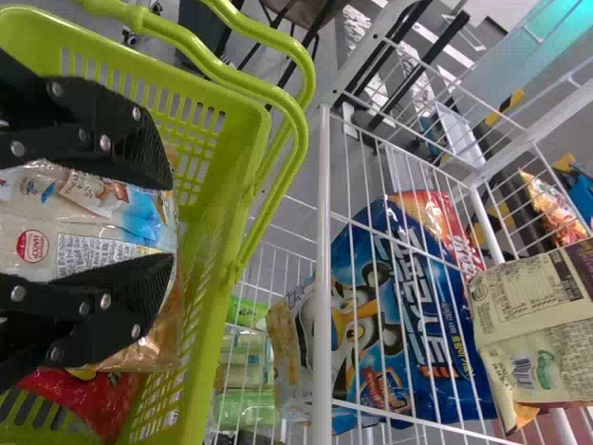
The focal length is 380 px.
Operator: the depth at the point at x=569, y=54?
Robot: 189.4 cm
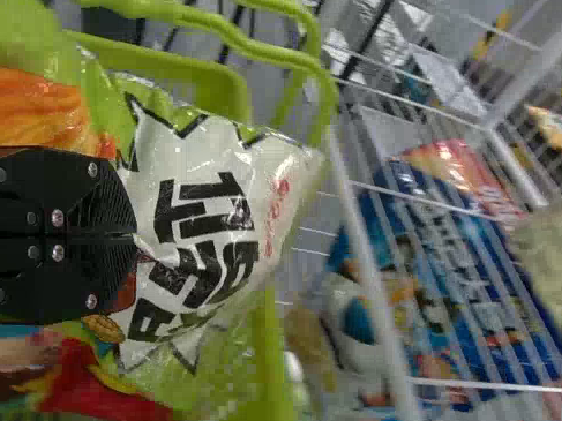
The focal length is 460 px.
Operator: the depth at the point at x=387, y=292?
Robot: 45.9 cm
